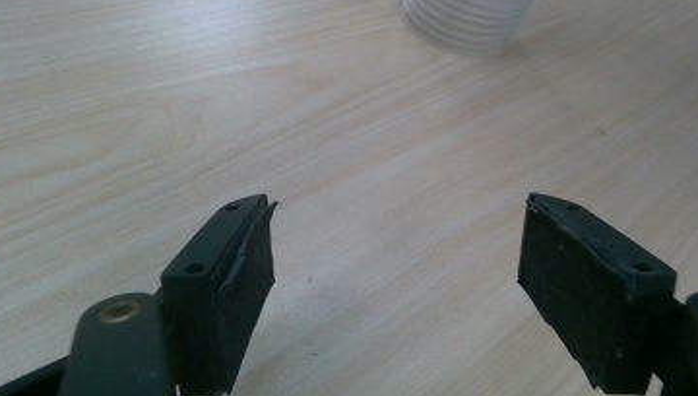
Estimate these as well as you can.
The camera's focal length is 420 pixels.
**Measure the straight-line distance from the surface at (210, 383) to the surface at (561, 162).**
19.0 cm

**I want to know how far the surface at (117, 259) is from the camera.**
14.0 cm

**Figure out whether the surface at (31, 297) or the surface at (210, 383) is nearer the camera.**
the surface at (210, 383)

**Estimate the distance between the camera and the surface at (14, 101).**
16.5 cm

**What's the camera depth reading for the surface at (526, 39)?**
25.7 cm

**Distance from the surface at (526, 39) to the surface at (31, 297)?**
27.4 cm

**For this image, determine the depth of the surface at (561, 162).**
20.3 cm

